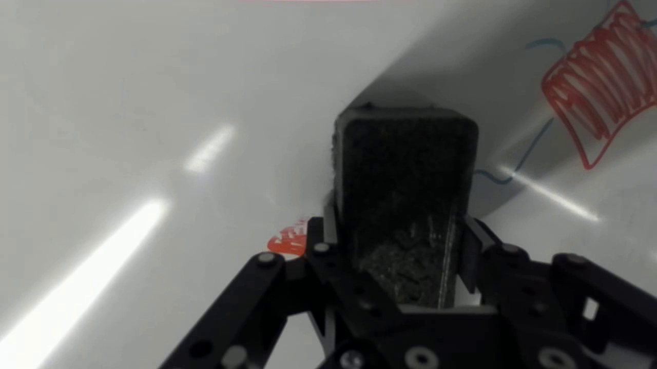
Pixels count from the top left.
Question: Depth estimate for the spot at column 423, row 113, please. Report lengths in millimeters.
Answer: The depth is 136 millimeters.

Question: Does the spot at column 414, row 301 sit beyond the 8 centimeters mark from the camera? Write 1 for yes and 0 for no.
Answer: 1

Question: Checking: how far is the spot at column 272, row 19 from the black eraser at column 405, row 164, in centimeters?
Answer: Somewhere around 8 centimeters.

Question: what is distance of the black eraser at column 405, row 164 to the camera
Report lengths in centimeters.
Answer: Depth: 13 centimeters.

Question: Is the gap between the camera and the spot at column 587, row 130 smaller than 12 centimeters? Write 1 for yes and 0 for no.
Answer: 0

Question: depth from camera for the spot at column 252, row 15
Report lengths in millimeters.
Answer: About 139 millimeters from the camera.

